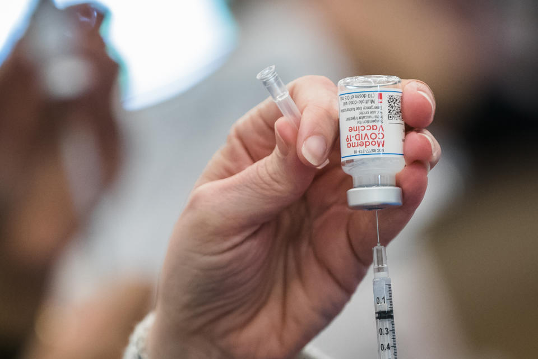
<question>what depth is the syringe needle at
[inches] Use a full sentence.</question>
<answer>The depth of the syringe needle is 11.1 in.</answer>
<question>Compared with the spot at pixel x=236, y=284, is the vial label farther from the camera?</question>
<answer>no</answer>
<question>quick q: the white vial cap under 7.5 in from the cam?</question>
<answer>no</answer>
<question>The spot at pixel x=207, y=253 is how far from the camera, in inches? Use a full sentence.</question>
<answer>The spot at pixel x=207, y=253 appears at a camera distance of 11.9 in.</answer>
<question>Looking at this photo, what's the depth of the vaccine vial located at x=371, y=139, in inches? Use a full sentence.</question>
<answer>From the lens, the vaccine vial located at x=371, y=139 is about 10.1 in away.</answer>
<question>Now find how far the vaccine vial located at x=371, y=139 is from the white vial cap located at x=374, y=197. [inches] Use a full sentence.</question>
<answer>Measured in 3D, the distance from the white vial cap located at x=374, y=197 to the vaccine vial located at x=371, y=139 is 0.8 in.</answer>
